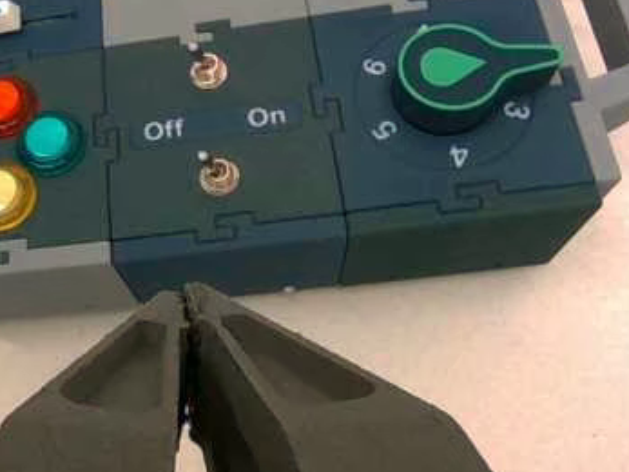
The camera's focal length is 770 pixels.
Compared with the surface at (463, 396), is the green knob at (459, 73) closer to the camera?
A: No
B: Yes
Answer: B
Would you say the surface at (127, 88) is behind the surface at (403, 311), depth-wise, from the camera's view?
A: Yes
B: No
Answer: B
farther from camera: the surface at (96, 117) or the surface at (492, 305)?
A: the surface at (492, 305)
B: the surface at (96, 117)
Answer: A
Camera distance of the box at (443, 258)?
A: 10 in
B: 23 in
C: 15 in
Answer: C
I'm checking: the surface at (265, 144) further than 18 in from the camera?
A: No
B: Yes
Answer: A
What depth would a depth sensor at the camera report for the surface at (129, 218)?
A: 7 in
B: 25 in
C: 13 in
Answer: C
